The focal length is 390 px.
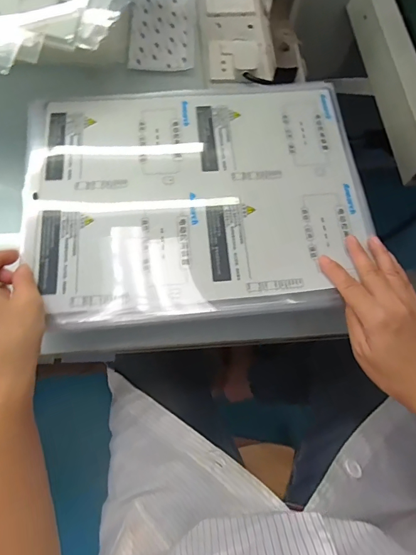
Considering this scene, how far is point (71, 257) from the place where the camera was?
16.46 inches

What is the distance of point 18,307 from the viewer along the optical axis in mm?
348

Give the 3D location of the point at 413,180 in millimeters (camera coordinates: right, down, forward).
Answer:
(320, -152, 598)

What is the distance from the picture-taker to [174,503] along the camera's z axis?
1.495 ft

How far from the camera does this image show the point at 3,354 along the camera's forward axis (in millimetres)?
336

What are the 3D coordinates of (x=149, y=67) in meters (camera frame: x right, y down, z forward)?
(-0.095, -0.342, 0.604)

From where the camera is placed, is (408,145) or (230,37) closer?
(408,145)

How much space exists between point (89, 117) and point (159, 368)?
0.368 m

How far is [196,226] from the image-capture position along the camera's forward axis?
0.433 metres

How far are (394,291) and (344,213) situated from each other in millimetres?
109

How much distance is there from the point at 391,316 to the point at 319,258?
9.5 cm

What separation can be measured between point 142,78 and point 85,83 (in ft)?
0.295

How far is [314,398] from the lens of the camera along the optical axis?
64.9 centimetres

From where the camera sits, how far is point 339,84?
85.2 cm

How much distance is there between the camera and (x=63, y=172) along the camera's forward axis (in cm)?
44.6

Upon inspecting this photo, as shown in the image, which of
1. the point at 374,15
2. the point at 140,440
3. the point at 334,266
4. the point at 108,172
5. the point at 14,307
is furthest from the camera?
the point at 374,15

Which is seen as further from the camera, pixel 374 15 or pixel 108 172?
pixel 374 15

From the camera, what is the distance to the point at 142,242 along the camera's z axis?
422 millimetres

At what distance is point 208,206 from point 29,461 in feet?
0.956

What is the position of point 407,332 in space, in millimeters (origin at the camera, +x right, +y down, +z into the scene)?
(176, 47, 353)

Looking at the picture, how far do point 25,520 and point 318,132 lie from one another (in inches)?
19.26

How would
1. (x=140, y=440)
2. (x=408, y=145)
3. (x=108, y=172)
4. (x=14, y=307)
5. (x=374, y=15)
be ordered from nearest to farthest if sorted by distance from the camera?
(x=14, y=307) → (x=108, y=172) → (x=140, y=440) → (x=408, y=145) → (x=374, y=15)

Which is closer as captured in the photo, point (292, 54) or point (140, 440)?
point (140, 440)
